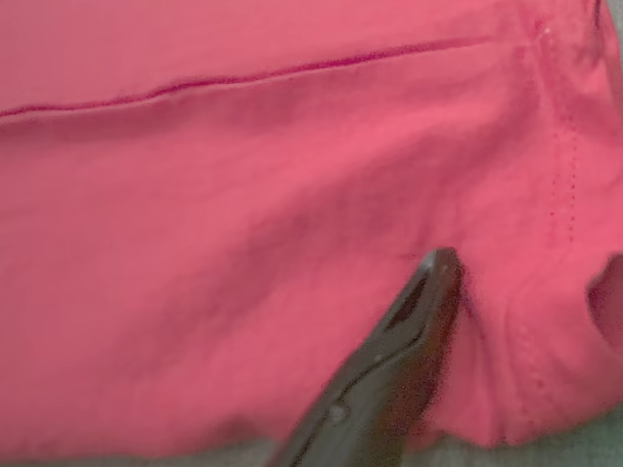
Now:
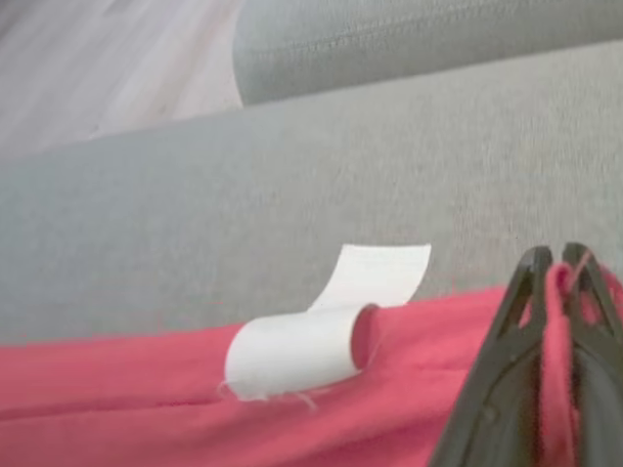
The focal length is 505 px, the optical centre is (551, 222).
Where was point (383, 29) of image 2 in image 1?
out of view
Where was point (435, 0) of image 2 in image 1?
out of view
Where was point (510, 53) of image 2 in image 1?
out of view
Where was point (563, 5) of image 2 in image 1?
out of view
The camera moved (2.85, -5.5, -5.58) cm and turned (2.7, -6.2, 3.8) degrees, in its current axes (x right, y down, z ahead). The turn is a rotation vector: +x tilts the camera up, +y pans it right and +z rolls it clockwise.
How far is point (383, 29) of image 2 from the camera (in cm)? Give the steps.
Match in image 1: out of view, so can't triangulate
Depth ≈ 40.8 cm
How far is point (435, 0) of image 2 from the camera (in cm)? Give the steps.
Match in image 1: out of view, so can't triangulate
Depth ≈ 40.1 cm
